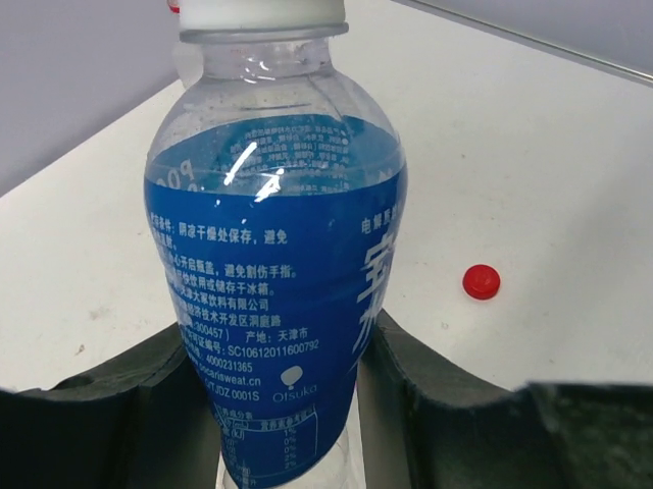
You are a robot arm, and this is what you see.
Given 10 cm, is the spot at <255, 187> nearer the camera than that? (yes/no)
yes
